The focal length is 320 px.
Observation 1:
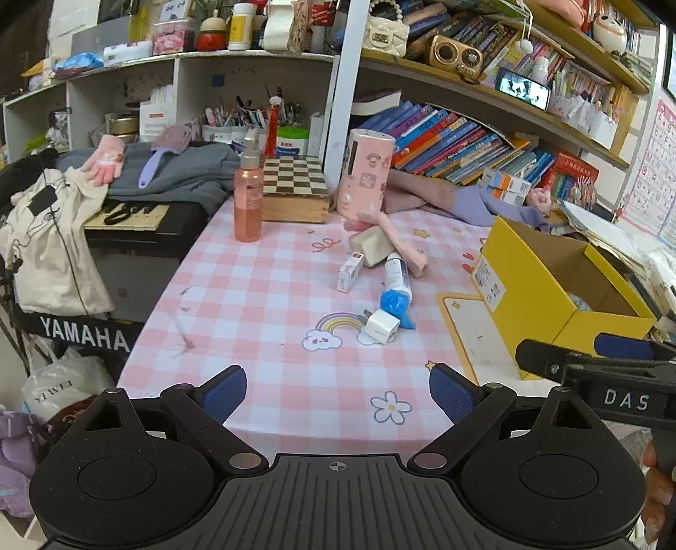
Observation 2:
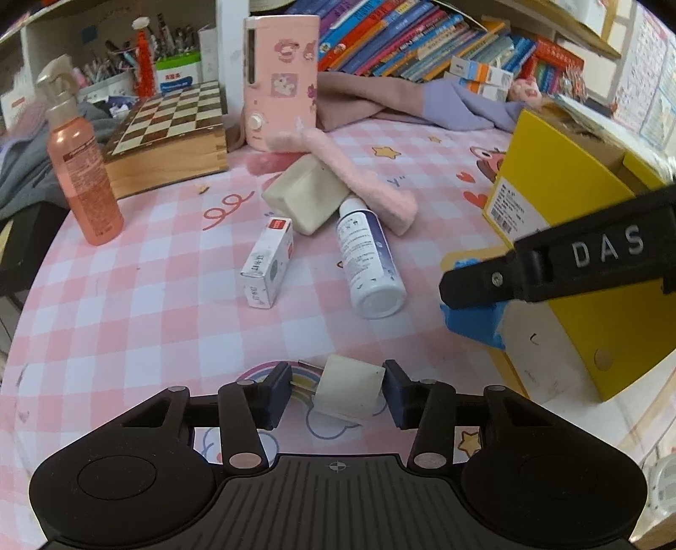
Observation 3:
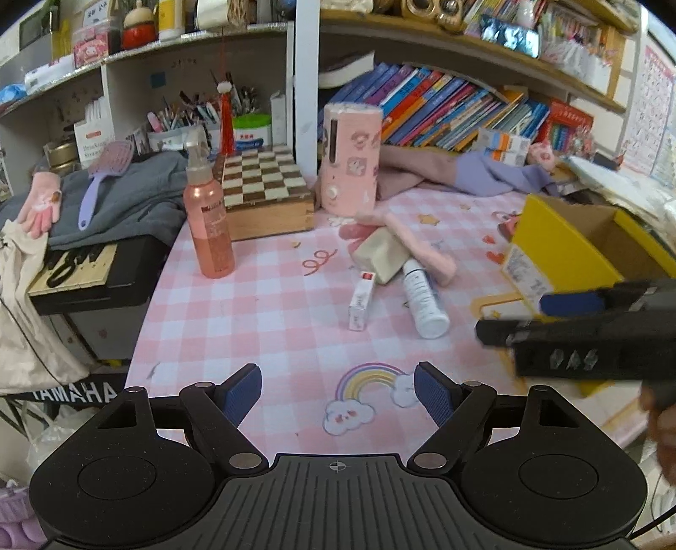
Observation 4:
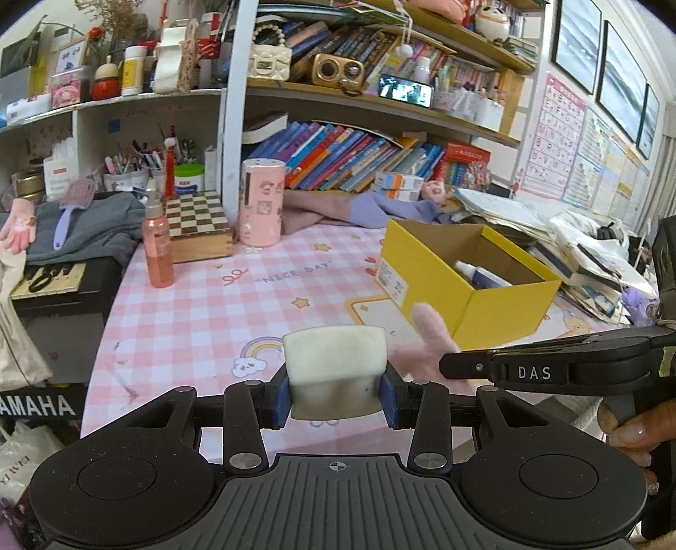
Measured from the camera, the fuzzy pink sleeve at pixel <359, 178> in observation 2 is 21.2 centimetres away.
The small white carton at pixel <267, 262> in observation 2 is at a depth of 18.3 centimetres.
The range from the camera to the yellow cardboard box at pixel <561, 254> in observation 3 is 28.1 centimetres.
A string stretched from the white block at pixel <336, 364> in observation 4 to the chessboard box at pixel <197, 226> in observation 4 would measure 52.1 centimetres.
